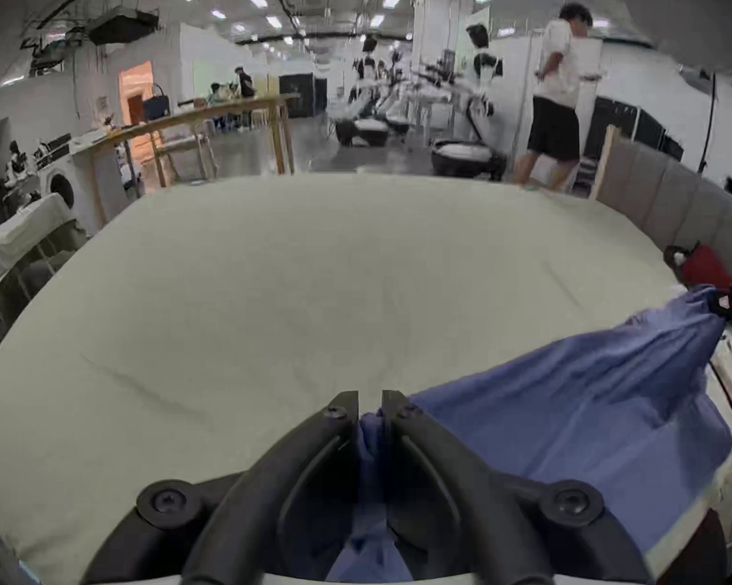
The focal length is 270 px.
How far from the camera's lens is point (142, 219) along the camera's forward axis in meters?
0.62

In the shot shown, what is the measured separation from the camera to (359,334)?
1.128 feet

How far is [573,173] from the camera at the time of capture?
1.99 metres

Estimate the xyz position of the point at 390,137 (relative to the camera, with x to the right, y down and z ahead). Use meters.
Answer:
(0.402, -2.520, 3.909)

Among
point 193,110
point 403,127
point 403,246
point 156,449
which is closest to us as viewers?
point 156,449

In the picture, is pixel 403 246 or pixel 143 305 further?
pixel 403 246

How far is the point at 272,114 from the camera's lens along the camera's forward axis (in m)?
1.29

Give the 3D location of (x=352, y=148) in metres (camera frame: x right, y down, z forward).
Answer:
(-0.184, -1.963, 3.324)

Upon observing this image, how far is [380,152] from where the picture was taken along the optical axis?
314.0cm

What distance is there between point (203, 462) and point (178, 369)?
0.13 meters

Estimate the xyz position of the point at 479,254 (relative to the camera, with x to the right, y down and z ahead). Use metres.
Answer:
(0.227, -0.075, 0.504)

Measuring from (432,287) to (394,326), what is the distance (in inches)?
4.23

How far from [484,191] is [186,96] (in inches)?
272.79

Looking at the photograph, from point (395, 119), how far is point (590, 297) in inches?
177.59

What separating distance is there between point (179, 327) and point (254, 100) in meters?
1.45

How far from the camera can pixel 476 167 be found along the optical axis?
2.09 metres

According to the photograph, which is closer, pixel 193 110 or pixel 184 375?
pixel 184 375

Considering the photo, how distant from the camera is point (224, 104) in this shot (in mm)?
1150

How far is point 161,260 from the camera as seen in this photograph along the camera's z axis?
462 millimetres

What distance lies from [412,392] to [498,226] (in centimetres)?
50.5

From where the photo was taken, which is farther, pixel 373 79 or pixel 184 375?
pixel 373 79

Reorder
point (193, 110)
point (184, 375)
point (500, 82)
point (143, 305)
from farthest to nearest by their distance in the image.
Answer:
point (500, 82) > point (193, 110) > point (143, 305) > point (184, 375)

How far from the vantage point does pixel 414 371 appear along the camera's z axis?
304 mm
